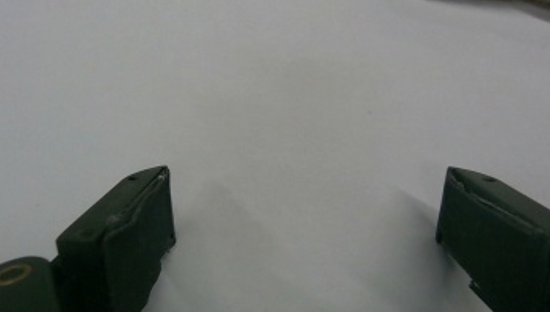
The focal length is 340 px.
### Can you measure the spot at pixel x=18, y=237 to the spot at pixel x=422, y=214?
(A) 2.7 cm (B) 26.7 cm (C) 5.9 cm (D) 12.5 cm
(D) 12.5 cm

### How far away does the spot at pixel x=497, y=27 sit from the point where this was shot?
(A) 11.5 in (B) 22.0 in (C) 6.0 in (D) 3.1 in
(C) 6.0 in

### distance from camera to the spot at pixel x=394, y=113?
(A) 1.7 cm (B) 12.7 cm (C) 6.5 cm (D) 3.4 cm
(B) 12.7 cm

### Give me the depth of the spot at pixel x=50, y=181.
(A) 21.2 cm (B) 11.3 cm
(B) 11.3 cm

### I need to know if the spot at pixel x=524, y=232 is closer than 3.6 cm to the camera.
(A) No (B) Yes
(A) No

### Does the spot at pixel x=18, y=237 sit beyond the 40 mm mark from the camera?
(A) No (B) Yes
(B) Yes

